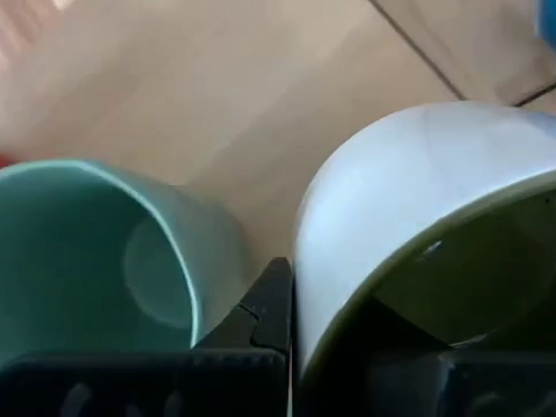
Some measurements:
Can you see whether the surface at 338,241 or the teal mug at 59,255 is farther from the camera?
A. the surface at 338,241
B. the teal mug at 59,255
B
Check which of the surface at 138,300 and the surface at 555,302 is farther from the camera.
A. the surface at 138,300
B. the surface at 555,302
A
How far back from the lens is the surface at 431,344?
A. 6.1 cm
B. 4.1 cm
A
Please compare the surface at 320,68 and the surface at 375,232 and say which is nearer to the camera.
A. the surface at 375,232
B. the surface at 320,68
A
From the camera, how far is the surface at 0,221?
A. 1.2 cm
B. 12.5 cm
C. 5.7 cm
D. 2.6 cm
B
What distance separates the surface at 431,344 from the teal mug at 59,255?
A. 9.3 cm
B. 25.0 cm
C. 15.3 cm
C
